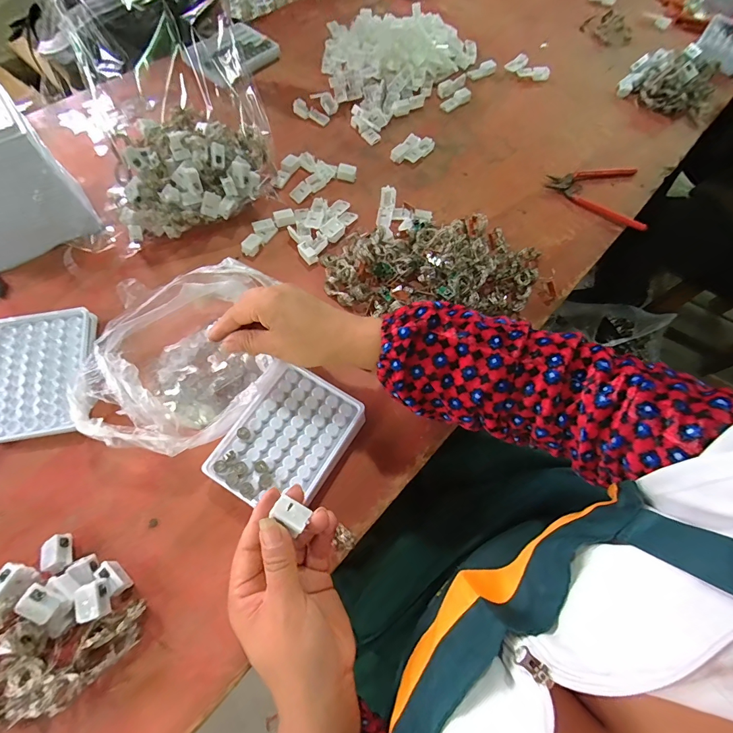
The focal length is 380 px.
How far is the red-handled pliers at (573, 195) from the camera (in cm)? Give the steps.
Edge pixels: (547, 175), (635, 174)
Real size across the line of sight ≈ 12.6 cm
Size in the image = √((635 − 547)² + (175 − 174)²) = 88 px
Depth = focal length × real size ÷ size in the image = 380 × 12.6 ÷ 88 = 54.4 cm
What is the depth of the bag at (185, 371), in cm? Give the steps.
Edge pixels: (84, 365), (279, 365)
Real size across the line of sight ≈ 19.5 cm
Size in the image = 279 − 84 = 195 px
Depth = focal length × real size ÷ size in the image = 380 × 19.5 ÷ 195 = 38.0 cm
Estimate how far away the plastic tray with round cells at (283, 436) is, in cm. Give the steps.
Edge pixels: (328, 382), (244, 502)
Real size across the line of sight ≈ 14.1 cm
Size in the image = √((328 − 244)² + (502 − 382)²) = 146 px
Depth = focal length × real size ÷ size in the image = 380 × 14.1 ÷ 146 = 36.7 cm
